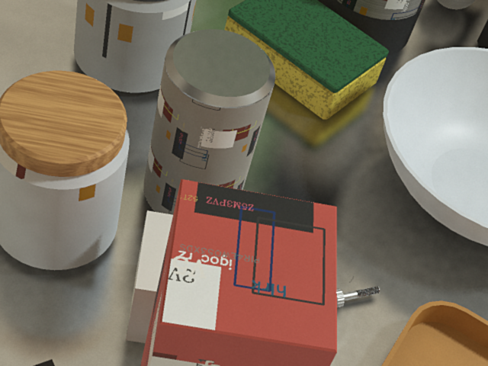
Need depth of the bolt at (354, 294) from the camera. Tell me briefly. The bolt at (354, 294) sits 594 millimetres from the camera.
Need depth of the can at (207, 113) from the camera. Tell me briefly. The can at (207, 113) sits 529 millimetres from the camera.
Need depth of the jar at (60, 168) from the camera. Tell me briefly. The jar at (60, 168) sits 499 millimetres from the camera.
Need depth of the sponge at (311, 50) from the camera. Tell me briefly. The sponge at (311, 50) sits 701 millimetres from the camera.
